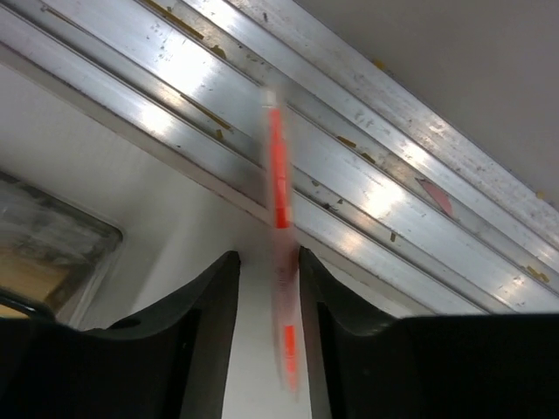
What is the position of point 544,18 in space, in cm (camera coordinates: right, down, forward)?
(12.1, -8.9, 15.7)

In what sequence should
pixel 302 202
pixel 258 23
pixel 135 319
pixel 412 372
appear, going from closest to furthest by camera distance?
pixel 412 372 < pixel 135 319 < pixel 258 23 < pixel 302 202

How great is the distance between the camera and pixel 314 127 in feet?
0.501

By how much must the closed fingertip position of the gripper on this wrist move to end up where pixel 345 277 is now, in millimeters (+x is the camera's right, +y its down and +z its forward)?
(35, 11, 10)

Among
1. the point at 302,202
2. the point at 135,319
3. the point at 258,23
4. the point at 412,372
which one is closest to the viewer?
the point at 412,372

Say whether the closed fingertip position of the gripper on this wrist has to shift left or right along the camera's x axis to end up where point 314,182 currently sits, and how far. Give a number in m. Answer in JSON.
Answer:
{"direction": "right", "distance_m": 0.021}

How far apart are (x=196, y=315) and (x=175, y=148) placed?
91 mm

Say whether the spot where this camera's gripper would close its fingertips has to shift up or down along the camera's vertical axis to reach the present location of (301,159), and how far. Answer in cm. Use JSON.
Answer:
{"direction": "up", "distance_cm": 4.3}

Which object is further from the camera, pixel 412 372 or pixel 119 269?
pixel 119 269

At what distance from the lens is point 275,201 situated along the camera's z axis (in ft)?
0.518

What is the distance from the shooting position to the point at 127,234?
0.148m

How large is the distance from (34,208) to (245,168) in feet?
0.274

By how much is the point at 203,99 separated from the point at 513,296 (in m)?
0.191

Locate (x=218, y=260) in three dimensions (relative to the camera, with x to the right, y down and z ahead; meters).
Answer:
(-0.023, 0.018, 0.129)

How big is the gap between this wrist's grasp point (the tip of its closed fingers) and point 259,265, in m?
0.010

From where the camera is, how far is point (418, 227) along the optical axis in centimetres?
17.1

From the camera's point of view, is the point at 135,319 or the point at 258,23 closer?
the point at 135,319

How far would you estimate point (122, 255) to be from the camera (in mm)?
151

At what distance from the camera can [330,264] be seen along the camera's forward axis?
15.8 cm

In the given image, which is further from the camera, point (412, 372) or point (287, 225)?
point (287, 225)

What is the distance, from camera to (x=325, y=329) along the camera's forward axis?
6.5cm

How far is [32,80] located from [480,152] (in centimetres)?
20.4

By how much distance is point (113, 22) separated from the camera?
0.437 feet

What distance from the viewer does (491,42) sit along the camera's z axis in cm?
15.9

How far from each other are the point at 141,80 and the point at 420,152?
127 millimetres

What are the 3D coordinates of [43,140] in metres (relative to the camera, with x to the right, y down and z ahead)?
(-0.092, -0.027, 0.131)

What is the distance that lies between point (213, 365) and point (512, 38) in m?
0.188
